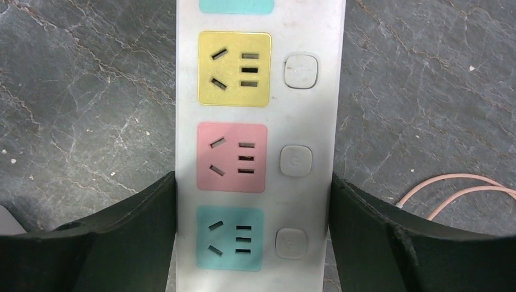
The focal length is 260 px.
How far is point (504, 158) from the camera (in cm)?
21.2
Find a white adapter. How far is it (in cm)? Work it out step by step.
Pixel: (258, 50)
Opposite edges: (176, 146), (333, 146)
Size in pixels = 333 − 176 = 157 px
Physical size ≈ 7.6 cm
Distance from the camera = focal length × physical size / size in pixels = 260 × 7.6 / 157 = 12.6 cm
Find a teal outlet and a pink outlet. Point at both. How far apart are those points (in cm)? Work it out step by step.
Teal outlet: at (230, 226), depth ≈ 12.9 cm
Pink outlet: at (232, 143), depth ≈ 12.6 cm
Difference in the image plane ≈ 4.1 cm
Depth difference = 12.9 − 12.6 = 0.3 cm
Total distance = √(difference in the image plane² + depth difference²) = √(4.1² + 0.3²) = 4.1 cm
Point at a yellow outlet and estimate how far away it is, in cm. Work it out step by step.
Pixel: (233, 52)
Opposite edges: (233, 105), (235, 32)
Size in pixels = √((235 − 233)² + (105 − 32)²) = 73 px
Physical size ≈ 3.3 cm
Distance from the camera = focal length × physical size / size in pixels = 260 × 3.3 / 73 = 11.8 cm
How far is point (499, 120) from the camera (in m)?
0.212
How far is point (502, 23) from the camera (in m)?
0.214
